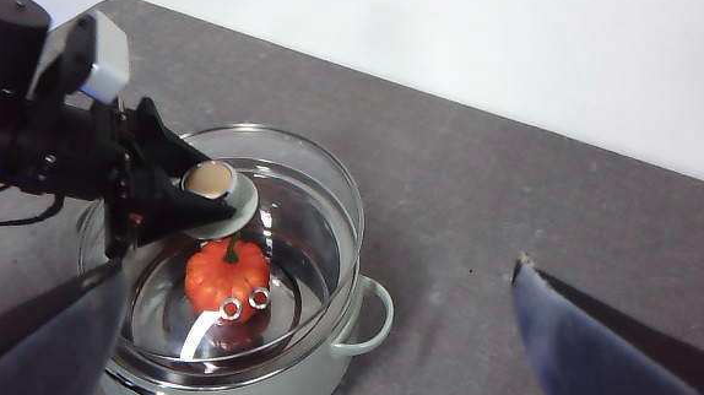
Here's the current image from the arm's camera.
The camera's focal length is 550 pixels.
- teleop check: sideways distance from claw to the pot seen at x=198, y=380 (cm)? Use signs: + is right.
= -8.9
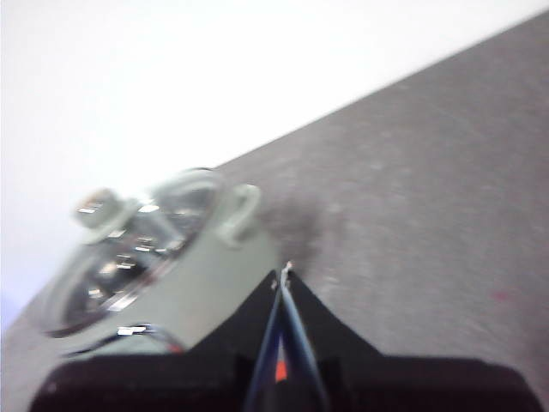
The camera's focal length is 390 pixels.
- teleop check: sideways distance from claw to the lid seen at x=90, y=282 (cm)? Use signs: + is right.
= -23.2
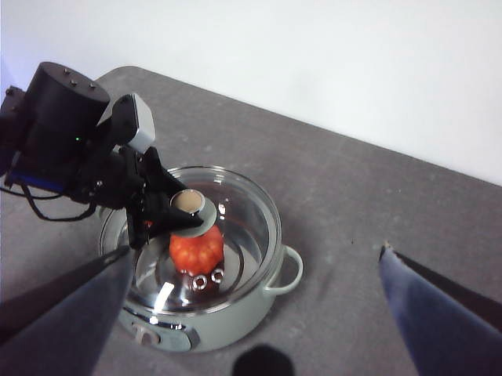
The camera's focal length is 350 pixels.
- teleop check: sideways distance from claw to the pot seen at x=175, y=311 (cm)? Use signs: + is right.
= -9.3
